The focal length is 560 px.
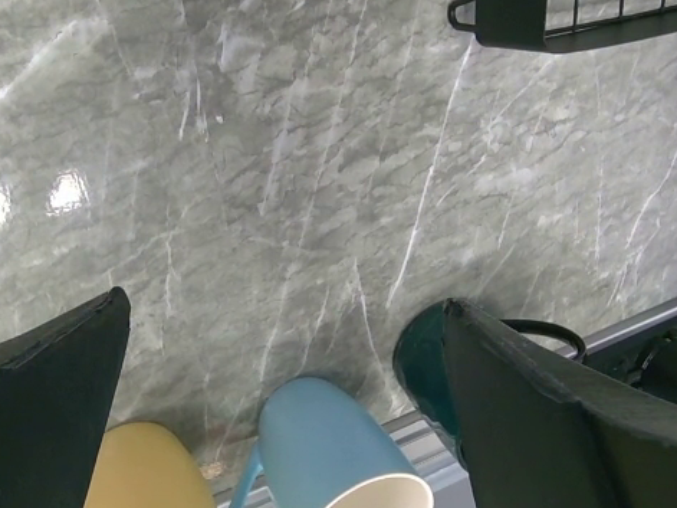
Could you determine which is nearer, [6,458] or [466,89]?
[6,458]

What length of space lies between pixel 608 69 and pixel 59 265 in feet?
1.21

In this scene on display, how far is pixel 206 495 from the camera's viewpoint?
305 millimetres

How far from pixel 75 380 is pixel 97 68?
7.34 inches

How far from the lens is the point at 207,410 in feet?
1.17

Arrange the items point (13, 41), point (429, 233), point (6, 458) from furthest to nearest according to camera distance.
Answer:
1. point (429, 233)
2. point (13, 41)
3. point (6, 458)

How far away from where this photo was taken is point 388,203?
1.158ft

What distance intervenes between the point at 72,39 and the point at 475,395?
0.23m

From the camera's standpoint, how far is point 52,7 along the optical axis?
0.766 feet

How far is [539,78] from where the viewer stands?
365mm

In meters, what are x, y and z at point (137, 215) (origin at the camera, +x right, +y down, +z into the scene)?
(-0.105, -0.020, 0.287)

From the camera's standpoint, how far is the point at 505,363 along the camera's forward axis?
10.7 centimetres

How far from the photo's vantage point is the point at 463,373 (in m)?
0.14

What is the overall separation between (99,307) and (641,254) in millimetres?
477

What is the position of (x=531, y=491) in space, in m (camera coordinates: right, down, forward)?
(0.032, 0.039, 0.095)

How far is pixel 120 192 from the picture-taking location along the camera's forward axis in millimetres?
278

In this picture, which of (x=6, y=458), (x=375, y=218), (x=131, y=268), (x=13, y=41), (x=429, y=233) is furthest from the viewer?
(x=429, y=233)

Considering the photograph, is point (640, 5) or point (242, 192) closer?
point (242, 192)

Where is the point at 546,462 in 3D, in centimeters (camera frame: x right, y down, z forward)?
(3.2, 3.2, 9.0)

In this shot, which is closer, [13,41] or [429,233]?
[13,41]

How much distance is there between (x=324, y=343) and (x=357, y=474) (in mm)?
102

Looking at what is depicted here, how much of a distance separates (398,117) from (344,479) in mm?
203

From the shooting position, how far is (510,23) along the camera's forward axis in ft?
0.90
